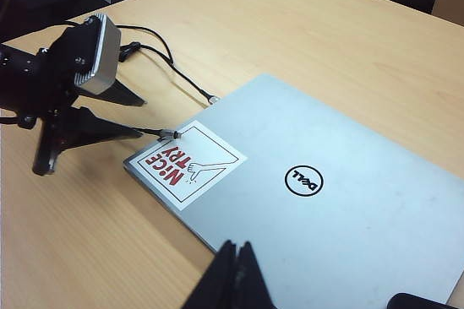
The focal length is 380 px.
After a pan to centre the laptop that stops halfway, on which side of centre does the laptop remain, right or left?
right
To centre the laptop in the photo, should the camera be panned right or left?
right
